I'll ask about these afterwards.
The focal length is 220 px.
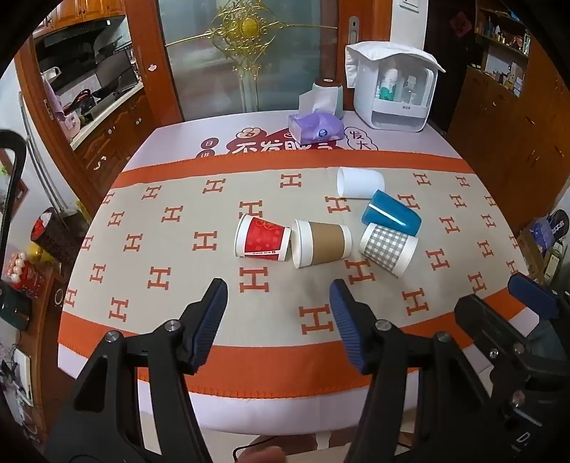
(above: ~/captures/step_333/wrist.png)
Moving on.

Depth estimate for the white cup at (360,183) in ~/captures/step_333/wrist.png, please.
413 millimetres
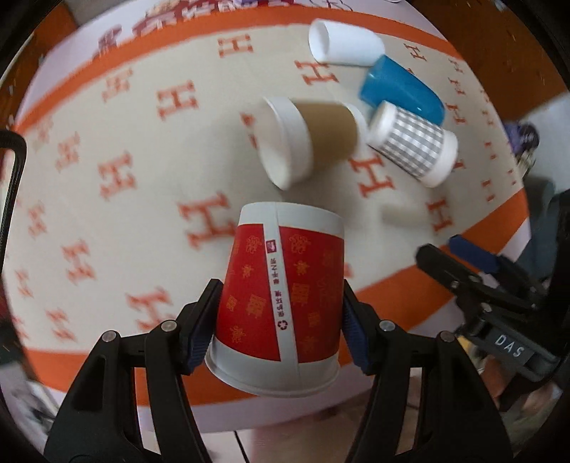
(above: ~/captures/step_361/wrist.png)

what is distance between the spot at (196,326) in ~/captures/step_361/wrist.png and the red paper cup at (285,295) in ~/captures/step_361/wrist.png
38 millimetres
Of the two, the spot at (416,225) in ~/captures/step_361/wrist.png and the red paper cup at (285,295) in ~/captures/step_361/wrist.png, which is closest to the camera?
the red paper cup at (285,295) in ~/captures/step_361/wrist.png
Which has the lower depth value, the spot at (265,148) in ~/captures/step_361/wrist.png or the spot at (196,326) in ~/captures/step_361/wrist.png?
the spot at (196,326) in ~/captures/step_361/wrist.png
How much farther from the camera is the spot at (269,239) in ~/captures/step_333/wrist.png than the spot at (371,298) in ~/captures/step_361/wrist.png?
123 millimetres
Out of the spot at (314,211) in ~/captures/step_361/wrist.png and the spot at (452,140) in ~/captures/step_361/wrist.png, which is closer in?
the spot at (314,211) in ~/captures/step_361/wrist.png
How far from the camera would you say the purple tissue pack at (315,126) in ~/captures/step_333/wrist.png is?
555 millimetres
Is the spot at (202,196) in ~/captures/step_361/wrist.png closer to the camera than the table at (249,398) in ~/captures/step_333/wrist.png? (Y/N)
Y
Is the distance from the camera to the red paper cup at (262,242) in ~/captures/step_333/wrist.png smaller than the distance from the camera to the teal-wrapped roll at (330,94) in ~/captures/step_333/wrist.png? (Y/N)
Y
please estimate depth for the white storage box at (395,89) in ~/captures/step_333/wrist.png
545 millimetres
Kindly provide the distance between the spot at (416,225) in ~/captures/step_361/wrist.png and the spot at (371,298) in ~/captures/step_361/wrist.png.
103 millimetres
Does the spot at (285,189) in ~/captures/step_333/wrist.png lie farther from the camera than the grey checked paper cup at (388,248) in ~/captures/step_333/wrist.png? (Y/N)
Y
